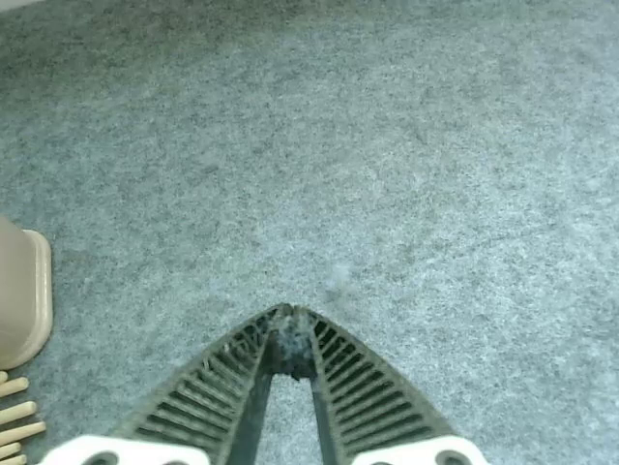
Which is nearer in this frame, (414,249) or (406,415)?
(406,415)

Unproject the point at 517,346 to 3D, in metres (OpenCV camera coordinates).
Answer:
(0.085, 0.049, 0.190)

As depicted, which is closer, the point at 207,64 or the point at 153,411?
the point at 153,411

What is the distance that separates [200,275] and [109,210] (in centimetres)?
6.7

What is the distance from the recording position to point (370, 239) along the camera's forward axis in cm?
21.9

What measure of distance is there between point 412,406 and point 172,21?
314 millimetres

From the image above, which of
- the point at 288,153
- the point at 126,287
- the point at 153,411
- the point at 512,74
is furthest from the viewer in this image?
the point at 512,74

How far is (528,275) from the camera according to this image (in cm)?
20.5

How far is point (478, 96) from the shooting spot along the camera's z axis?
26.3 cm

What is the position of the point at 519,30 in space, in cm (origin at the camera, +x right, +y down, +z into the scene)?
(13.1, -13.3, 28.8)

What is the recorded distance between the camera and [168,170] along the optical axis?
24.6 cm

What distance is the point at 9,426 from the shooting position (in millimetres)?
185

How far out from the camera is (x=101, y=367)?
0.195 m

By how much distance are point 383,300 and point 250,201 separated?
0.289 ft

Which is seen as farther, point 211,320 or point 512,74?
point 512,74

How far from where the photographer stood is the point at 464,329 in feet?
0.639

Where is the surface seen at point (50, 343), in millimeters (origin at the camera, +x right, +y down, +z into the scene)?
(-124, 51, 201)

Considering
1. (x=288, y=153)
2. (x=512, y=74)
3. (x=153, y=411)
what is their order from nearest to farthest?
(x=153, y=411) < (x=288, y=153) < (x=512, y=74)

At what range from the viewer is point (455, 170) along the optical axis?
23.8cm

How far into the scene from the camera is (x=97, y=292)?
0.212 m

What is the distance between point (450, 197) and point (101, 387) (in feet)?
0.619

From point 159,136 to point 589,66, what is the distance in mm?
266

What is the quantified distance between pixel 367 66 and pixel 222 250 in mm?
152
